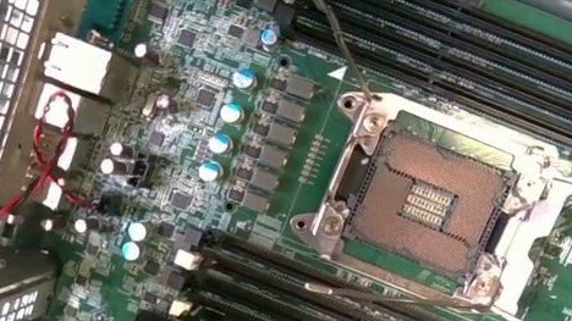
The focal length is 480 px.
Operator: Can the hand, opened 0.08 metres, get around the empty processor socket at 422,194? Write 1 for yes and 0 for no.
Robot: 1
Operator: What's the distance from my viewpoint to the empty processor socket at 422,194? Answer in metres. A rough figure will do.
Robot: 0.21 metres
